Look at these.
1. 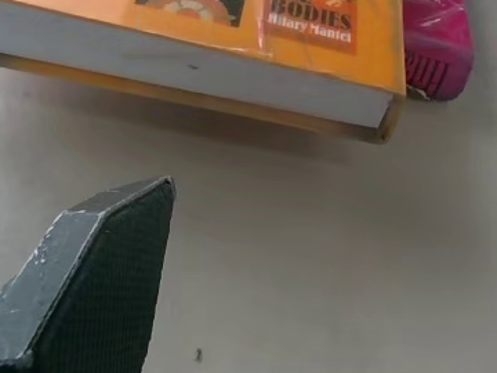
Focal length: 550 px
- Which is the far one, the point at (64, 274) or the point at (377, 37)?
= point at (377, 37)
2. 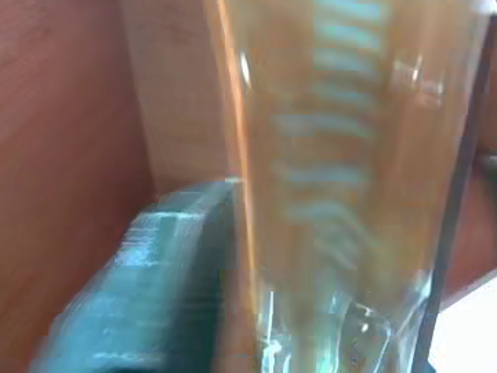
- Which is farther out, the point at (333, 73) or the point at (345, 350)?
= point at (345, 350)
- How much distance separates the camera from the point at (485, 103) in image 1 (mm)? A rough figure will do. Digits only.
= 232
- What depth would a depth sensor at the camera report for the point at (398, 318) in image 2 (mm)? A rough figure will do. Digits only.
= 95
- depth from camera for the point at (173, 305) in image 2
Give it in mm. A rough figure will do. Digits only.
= 67
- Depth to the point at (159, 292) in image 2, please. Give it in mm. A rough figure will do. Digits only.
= 68
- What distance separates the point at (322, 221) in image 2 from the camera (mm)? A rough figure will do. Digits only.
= 82
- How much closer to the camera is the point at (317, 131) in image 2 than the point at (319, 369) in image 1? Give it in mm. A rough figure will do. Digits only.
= 87
